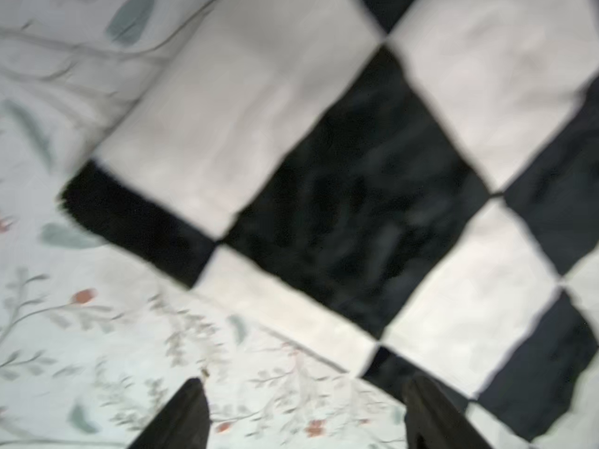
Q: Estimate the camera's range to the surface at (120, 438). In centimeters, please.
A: 21.0
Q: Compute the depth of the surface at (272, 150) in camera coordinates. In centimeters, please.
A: 18.6
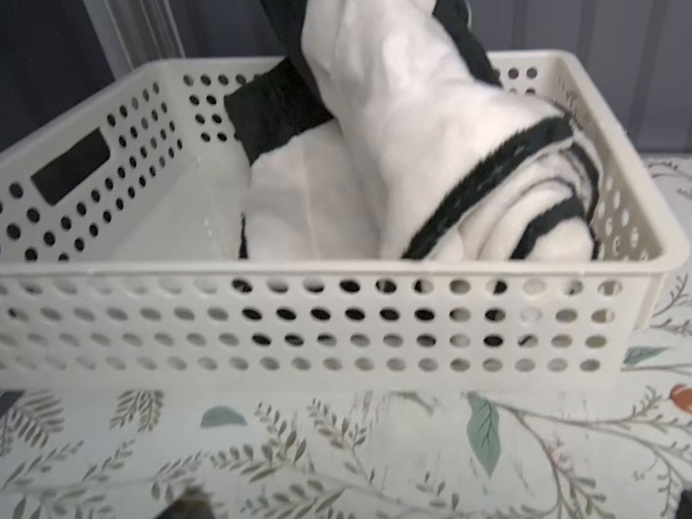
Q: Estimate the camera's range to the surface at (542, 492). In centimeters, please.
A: 18.3
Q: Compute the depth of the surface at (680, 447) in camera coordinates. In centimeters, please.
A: 18.1
